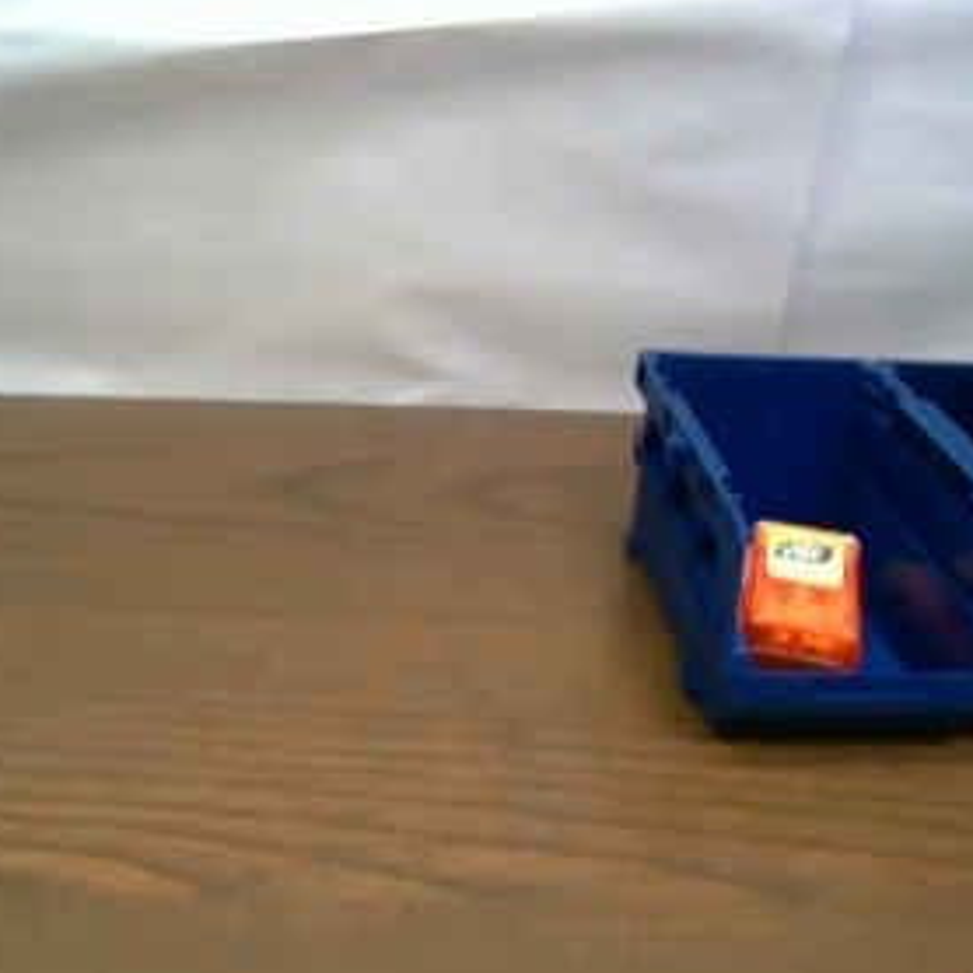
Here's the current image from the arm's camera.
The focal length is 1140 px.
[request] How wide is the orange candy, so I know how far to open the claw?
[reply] Roughly 3.9 centimetres.
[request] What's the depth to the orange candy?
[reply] Roughly 39.3 centimetres.
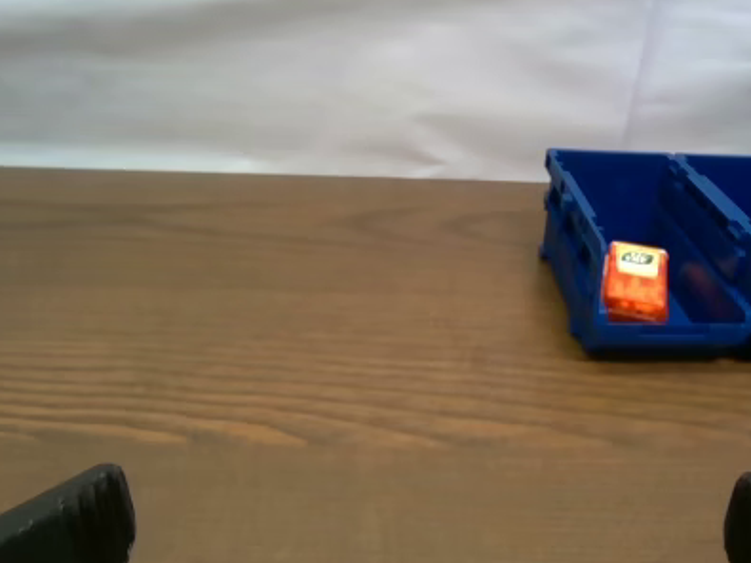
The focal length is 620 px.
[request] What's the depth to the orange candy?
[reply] Roughly 39.2 centimetres.
